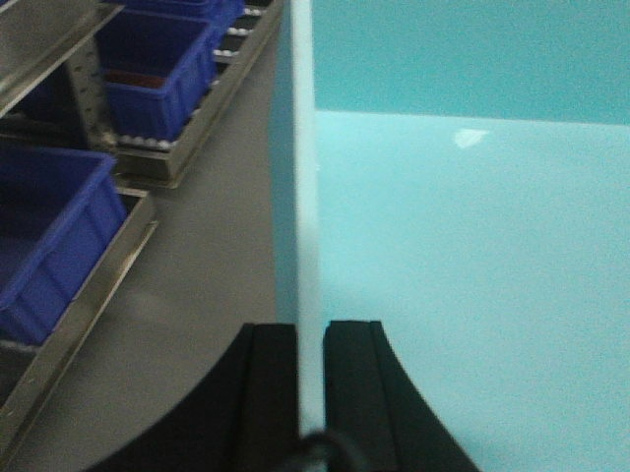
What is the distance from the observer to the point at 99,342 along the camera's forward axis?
3.495 feet

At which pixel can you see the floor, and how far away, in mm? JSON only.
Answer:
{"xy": [212, 206], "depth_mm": 1308}

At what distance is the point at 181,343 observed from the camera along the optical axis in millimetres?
1074

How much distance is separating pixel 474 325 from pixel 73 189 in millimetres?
1190

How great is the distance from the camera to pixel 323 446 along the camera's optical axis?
0.071 m

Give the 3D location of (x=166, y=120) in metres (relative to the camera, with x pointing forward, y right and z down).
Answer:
(1.310, -0.367, -0.253)

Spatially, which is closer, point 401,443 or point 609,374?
point 401,443

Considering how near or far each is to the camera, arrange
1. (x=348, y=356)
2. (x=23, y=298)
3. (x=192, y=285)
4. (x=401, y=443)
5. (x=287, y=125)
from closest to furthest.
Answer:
1. (x=401, y=443)
2. (x=348, y=356)
3. (x=287, y=125)
4. (x=23, y=298)
5. (x=192, y=285)

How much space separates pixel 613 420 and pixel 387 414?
18.5 cm

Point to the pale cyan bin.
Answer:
(463,247)

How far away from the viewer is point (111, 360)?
1043 mm

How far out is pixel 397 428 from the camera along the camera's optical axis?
3.03 inches

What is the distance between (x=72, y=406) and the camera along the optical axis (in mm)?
988

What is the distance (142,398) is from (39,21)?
29.69 inches

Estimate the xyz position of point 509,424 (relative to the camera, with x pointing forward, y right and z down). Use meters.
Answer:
(0.208, 0.087, 0.089)

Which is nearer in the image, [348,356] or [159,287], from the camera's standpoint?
[348,356]

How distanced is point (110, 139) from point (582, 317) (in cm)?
134.4

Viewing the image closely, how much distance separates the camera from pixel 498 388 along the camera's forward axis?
214mm

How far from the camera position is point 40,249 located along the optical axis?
36.90 inches
